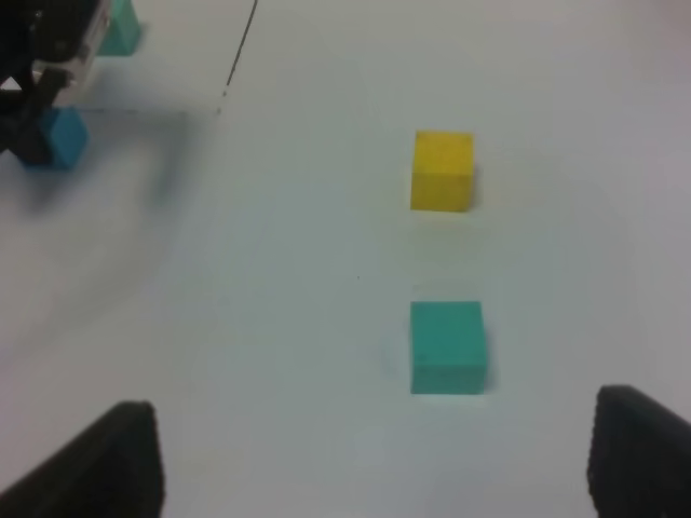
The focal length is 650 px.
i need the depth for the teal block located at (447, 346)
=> Around 36 centimetres.
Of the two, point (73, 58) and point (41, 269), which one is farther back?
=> Point (41, 269).
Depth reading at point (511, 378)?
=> Around 38 centimetres.
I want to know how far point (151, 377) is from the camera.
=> Around 39 centimetres.
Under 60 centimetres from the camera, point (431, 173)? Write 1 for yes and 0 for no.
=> 1
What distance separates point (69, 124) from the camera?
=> Around 50 centimetres.
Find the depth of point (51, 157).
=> Around 50 centimetres.
